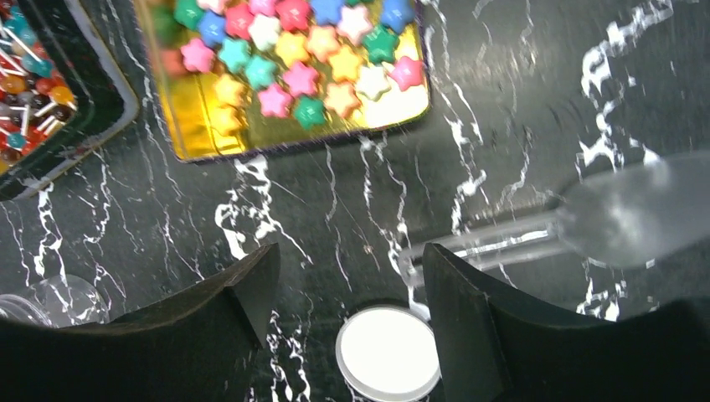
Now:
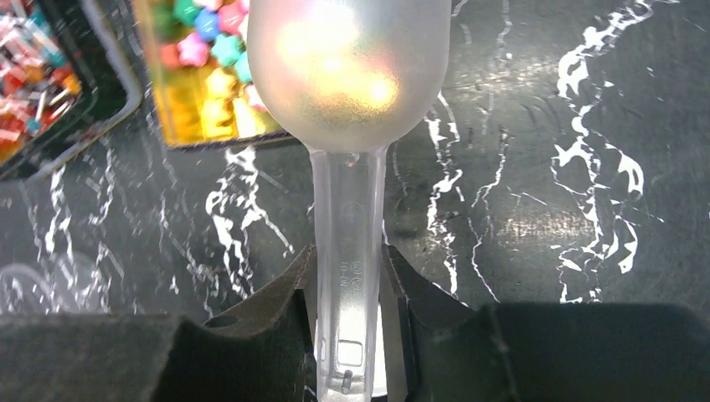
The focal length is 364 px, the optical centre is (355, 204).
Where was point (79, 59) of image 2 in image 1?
[72, 68]
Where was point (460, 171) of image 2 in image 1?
[483, 172]
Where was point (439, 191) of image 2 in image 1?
[463, 193]
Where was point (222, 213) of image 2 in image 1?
[233, 226]
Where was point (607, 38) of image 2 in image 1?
[630, 37]
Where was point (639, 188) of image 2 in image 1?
[662, 182]
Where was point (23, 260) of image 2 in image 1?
[8, 288]
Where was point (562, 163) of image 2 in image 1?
[586, 161]
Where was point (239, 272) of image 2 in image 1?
hidden
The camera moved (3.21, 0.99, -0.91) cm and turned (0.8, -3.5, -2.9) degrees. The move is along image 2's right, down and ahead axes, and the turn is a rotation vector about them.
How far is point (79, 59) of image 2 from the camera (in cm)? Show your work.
Same point in image 1: (72, 68)
Lens distortion: small
Corrected for the turn = (72, 68) rotated by (-0.8, 3.5, 2.9) degrees = (114, 67)
Disparity in x = 114 - 79 = 35 px
Pixels from centre = 114 - 355 = -241 px
Depth = (focal length · move right - pixels from centre · move ahead) / disparity = (364 · 3.21 - (-241) · (-0.91)) / 35 = (1168.44 - 219.31) / 35 = 949.13 / 35 = 27.1 cm
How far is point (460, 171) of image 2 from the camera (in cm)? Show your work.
Same point in image 1: (483, 172)
Lens distortion: small
Corrected for the turn = (483, 172) rotated by (-0.8, 3.5, 2.9) degrees = (510, 184)
Disparity in x = 510 - 460 = 50 px
Pixels from centre = 510 - 355 = 155 px
Depth = (focal length · move right - pixels from centre · move ahead) / disparity = (364 · 3.21 - 155 · (-0.91)) / 50 = (1168.44 - (-141.05)) / 50 = 1309.49 / 50 = 26.2 cm
